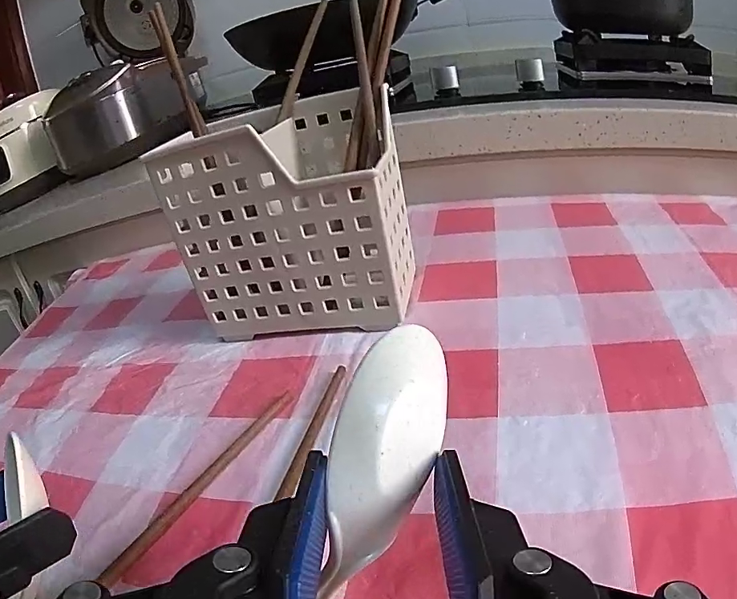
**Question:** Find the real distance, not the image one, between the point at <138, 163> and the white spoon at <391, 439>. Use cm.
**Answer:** Around 77 cm, point to point.

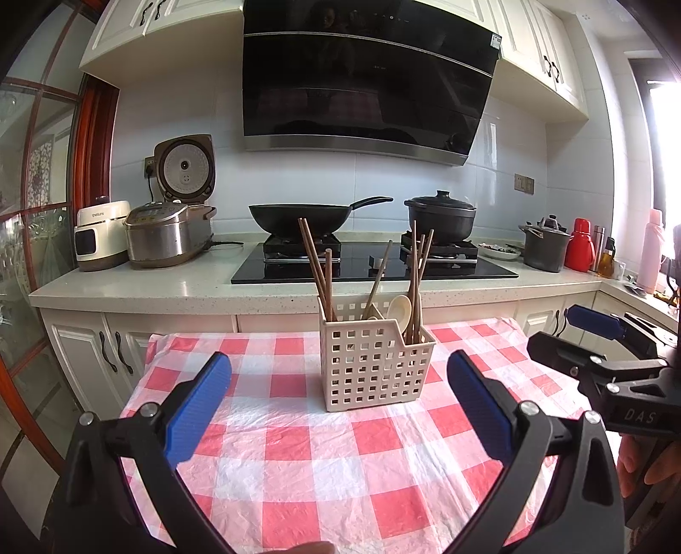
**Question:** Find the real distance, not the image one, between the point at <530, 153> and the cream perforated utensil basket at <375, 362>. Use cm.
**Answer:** Around 155 cm, point to point.

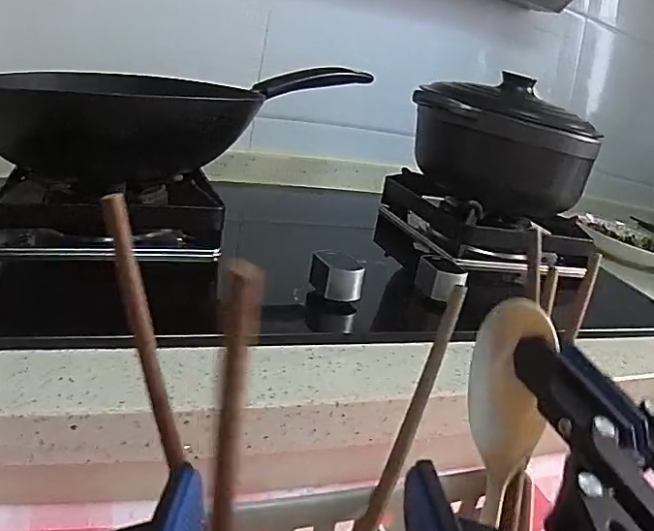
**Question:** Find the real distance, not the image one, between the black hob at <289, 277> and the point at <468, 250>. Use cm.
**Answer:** Around 22 cm, point to point.

